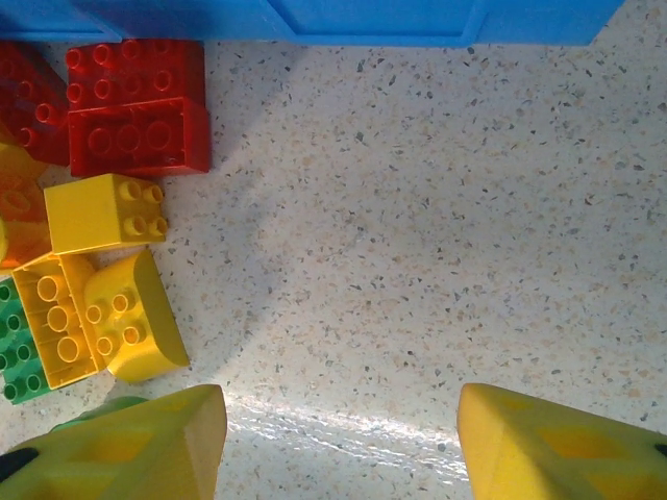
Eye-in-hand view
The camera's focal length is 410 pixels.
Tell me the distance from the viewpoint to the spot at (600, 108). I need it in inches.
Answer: I'd say 6.4 inches.
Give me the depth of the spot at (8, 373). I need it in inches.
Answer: Looks like 8.2 inches.
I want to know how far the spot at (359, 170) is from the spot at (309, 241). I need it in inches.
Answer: It comes to 1.6 inches.
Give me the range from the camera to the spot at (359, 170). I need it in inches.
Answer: 7.3 inches from the camera.
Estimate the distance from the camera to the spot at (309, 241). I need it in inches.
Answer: Its depth is about 7.6 inches.
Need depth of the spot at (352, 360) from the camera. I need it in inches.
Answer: 7.4 inches.
